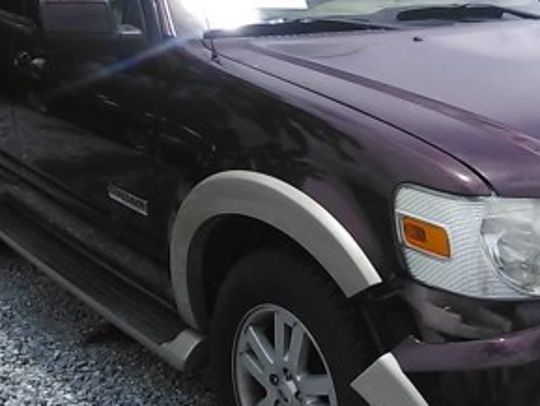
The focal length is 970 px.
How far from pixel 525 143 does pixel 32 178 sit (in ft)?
8.14

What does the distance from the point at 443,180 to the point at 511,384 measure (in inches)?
19.2

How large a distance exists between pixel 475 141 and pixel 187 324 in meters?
1.30

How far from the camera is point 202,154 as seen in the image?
291 centimetres

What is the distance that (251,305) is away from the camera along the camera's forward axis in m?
2.77

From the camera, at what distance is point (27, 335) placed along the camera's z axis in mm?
4382

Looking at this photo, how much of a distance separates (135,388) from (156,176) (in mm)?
1035

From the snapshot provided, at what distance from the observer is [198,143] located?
115 inches

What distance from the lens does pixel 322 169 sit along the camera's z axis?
8.14ft

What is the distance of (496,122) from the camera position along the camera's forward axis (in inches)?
95.7

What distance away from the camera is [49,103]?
3.86 meters

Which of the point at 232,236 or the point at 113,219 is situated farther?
the point at 113,219

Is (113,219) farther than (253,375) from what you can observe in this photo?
Yes

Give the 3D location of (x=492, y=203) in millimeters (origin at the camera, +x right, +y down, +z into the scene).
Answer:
(510, 0, 2184)

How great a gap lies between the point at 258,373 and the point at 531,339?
96 cm

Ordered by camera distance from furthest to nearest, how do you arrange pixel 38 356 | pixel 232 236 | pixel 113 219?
pixel 38 356
pixel 113 219
pixel 232 236

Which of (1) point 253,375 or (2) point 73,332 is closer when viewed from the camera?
(1) point 253,375

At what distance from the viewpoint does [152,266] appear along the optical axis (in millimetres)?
3327

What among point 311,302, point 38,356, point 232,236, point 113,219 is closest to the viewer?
point 311,302

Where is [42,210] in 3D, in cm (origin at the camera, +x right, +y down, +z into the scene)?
(-94, 3, 420)

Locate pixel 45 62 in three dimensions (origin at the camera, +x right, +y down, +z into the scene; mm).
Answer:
(-847, -536, 3858)

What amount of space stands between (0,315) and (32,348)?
47cm

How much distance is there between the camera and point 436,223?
2222mm
